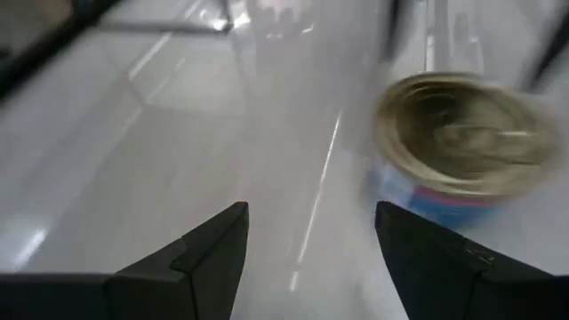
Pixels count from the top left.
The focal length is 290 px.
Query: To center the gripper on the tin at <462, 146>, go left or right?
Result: right
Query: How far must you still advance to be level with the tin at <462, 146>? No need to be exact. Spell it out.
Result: four centimetres
